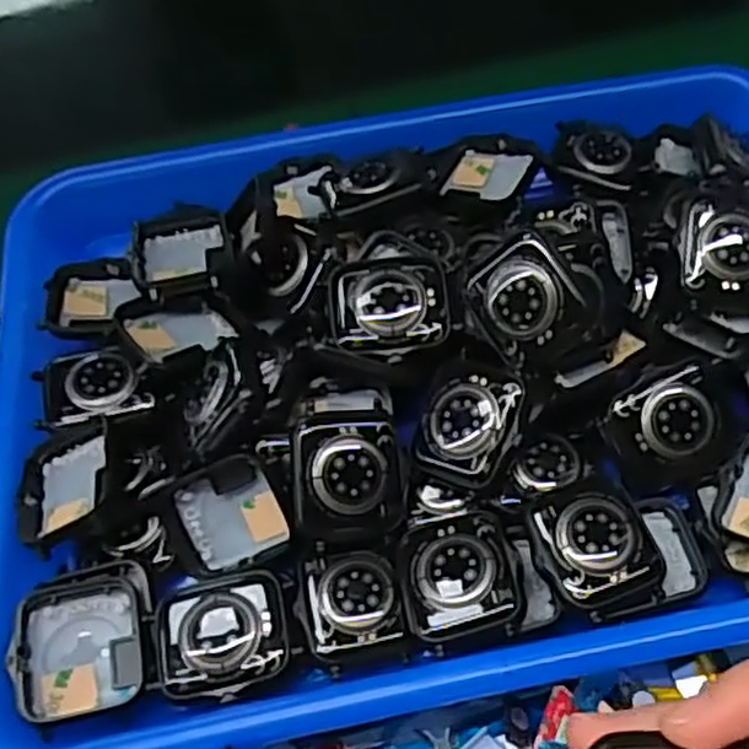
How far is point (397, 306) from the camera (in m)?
0.287
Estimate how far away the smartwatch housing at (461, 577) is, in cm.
26.6
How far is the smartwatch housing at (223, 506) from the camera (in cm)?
28.7
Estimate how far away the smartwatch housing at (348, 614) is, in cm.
27.0
